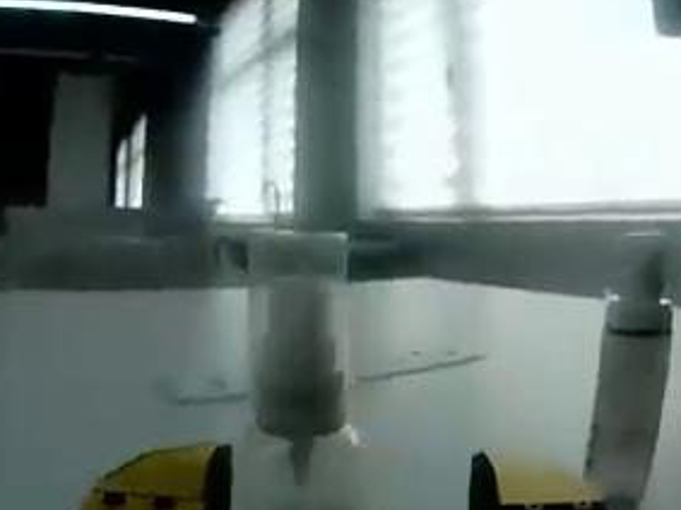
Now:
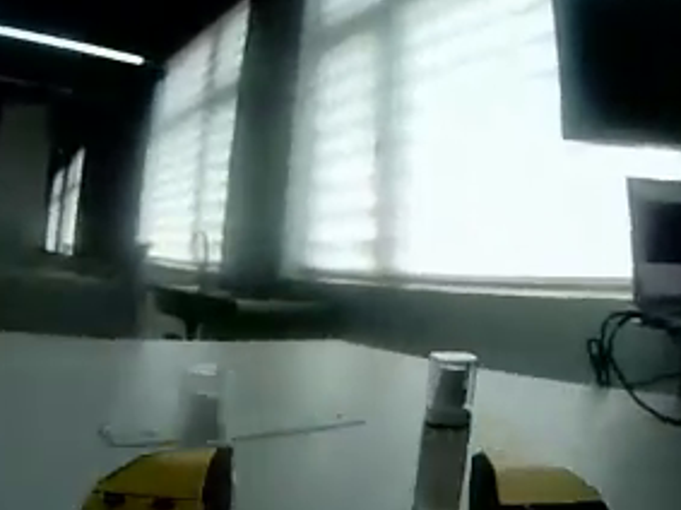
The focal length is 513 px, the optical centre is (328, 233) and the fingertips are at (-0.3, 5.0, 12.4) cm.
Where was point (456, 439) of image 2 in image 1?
[646, 342]
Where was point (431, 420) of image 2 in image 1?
[621, 325]
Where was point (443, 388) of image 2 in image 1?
[637, 279]
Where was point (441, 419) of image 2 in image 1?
[636, 322]
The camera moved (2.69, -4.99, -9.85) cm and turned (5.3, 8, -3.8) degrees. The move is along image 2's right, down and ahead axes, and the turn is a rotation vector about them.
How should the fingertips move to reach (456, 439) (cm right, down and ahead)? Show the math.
Same point in image 1: (646, 342)
Lens distortion: too large to triangulate
Depth by eye: about 27.9 cm
Right of the camera: about 7.5 cm
Down from the camera: about 12.2 cm
From the fingertips = (right, down, depth) - fingertips = (7.5, 12.2, 27.9) - (-0.3, 5.0, 12.4) = (7.8, 7.2, 15.5) cm
Between the fingers? no
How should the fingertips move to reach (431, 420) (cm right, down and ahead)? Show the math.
Same point in image 1: (621, 325)
Lens distortion: too large to triangulate
Depth by eye: about 28.6 cm
Right of the camera: about 6.1 cm
Down from the camera: about 11.1 cm
From the fingertips = (right, down, depth) - fingertips = (6.1, 11.1, 28.6) - (-0.3, 5.0, 12.4) = (6.4, 6.1, 16.2) cm
Between the fingers? no
